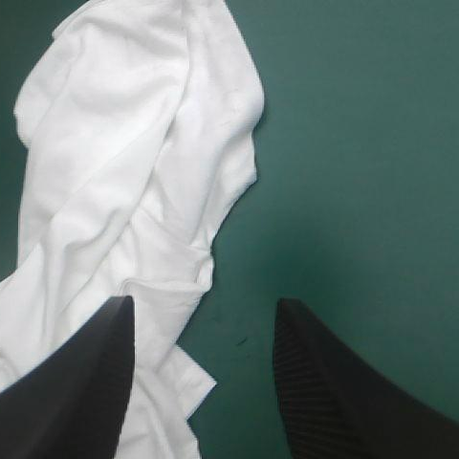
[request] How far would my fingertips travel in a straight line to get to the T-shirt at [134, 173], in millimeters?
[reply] ~207 mm.
